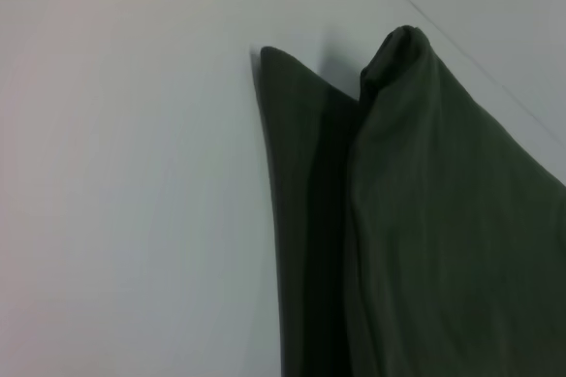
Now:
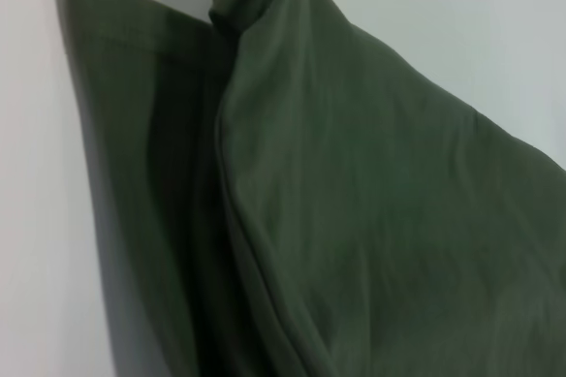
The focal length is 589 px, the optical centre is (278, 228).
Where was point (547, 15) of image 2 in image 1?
out of view
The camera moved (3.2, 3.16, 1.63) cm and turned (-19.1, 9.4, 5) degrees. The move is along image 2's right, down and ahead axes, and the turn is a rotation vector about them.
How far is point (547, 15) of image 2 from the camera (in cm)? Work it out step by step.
Same point in image 1: out of view, so can't triangulate
Depth by eye ≈ 65.9 cm
